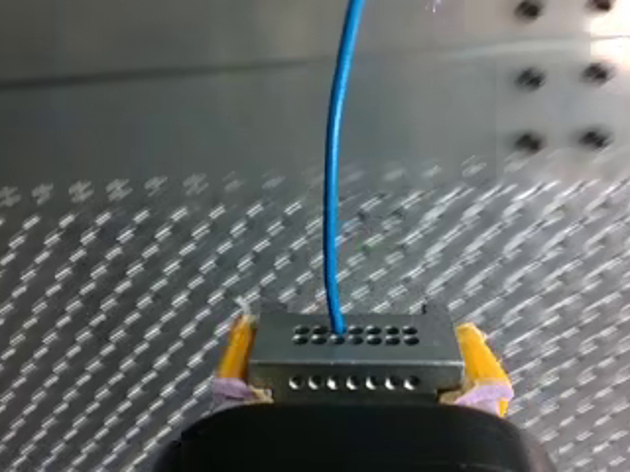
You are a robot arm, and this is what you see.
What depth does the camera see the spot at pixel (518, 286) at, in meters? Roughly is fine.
0.31 meters
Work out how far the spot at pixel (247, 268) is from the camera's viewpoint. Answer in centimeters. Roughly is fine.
32 centimeters
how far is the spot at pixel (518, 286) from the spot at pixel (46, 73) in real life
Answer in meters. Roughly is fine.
0.26 meters
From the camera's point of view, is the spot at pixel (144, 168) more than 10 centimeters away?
Yes
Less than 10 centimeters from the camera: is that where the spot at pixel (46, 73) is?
No
